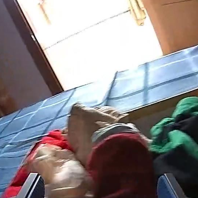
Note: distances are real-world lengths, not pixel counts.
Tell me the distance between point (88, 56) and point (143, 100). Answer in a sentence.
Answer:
The actual distance between point (88, 56) and point (143, 100) is close to 1.99 metres.
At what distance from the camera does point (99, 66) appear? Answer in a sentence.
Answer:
Point (99, 66) is at a depth of 2.35 metres.
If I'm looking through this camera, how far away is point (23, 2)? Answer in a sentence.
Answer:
In this image, the depth of point (23, 2) is roughly 1.36 metres.
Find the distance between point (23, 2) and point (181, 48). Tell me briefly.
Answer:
Straight-line distance, point (23, 2) to point (181, 48): 1.07 metres.
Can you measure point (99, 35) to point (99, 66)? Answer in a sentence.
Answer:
As the crow flies, point (99, 35) to point (99, 66) is 0.34 metres.
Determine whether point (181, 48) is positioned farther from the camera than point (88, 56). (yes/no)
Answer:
no
